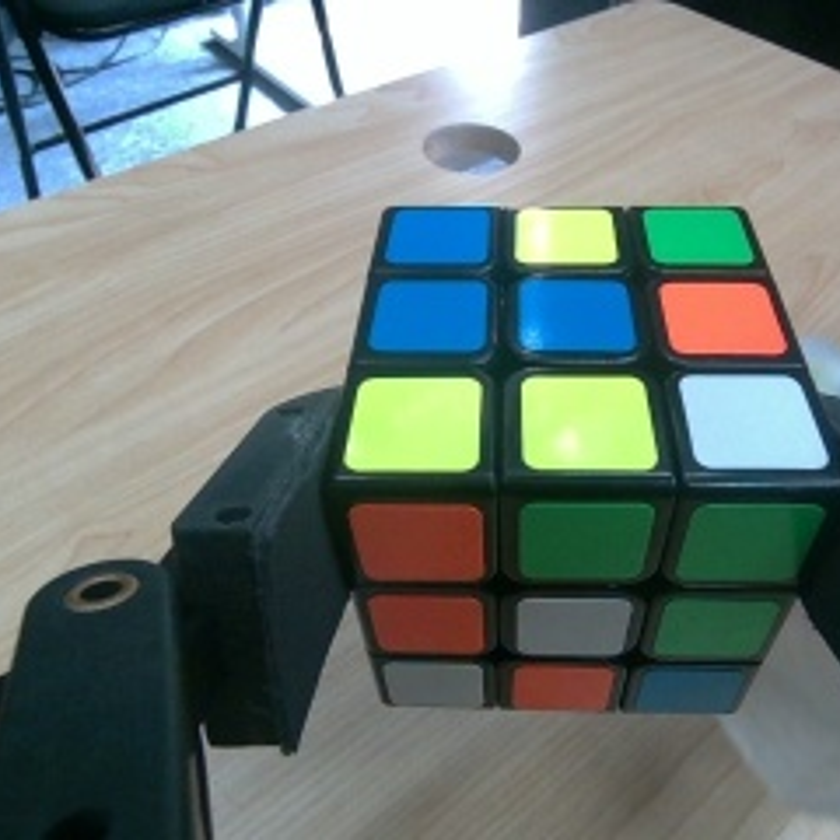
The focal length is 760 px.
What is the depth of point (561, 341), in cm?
8.7
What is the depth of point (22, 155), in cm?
120.3
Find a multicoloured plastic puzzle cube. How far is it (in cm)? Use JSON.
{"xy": [586, 484], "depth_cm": 7.3}
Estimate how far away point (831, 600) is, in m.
0.08
